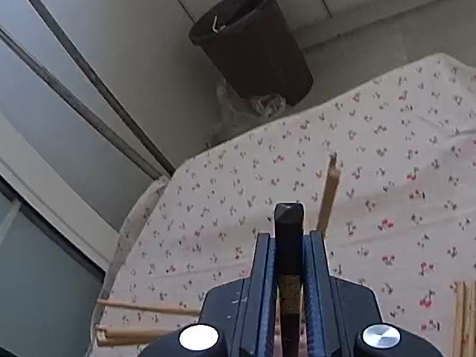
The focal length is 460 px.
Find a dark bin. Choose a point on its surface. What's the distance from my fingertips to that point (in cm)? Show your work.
Where the fingertips would meet: at (294, 263), depth ≈ 12.9 cm
Dark bin: at (246, 39), depth ≈ 112.5 cm
Forward = object depth − fingertip depth = 112.5 − 12.9 = 99.6 cm
Right of the fingertips ≈ -11.1 cm
Down from the fingertips ≈ -27.9 cm
Distance = √(forward² + right² + down²) = √(99.6² + (-11.1)² + (-27.9)²) = 104.0 cm
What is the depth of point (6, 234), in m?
0.544
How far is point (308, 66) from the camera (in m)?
1.403
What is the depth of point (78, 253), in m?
0.651
